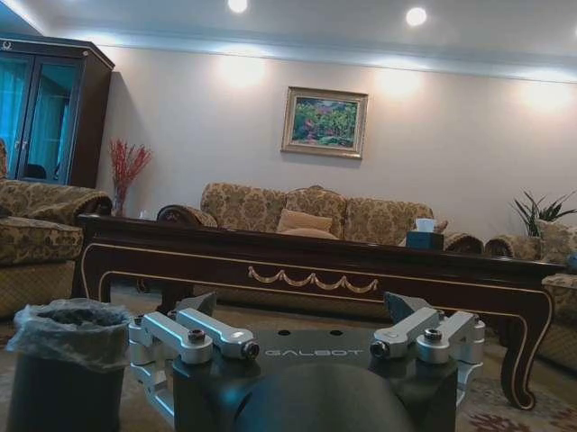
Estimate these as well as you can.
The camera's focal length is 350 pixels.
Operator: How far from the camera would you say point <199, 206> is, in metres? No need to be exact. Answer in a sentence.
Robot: Point <199, 206> sits about 3.5 m away.
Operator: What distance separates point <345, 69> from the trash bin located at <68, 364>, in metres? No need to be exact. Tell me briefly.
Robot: Just about 3.6 m.
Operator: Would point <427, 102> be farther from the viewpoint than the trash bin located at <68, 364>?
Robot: Yes.
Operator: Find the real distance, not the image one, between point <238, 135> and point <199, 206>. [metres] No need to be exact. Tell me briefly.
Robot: roughly 0.8 m
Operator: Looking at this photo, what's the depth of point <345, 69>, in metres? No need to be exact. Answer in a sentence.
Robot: I'd say 3.6 m.
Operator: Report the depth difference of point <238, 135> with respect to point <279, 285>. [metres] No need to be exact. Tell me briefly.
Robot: By about 2.3 m.
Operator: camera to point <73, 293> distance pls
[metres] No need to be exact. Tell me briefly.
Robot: 1.9 m from the camera.
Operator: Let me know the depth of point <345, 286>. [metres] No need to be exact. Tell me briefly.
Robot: Close to 1.3 m.
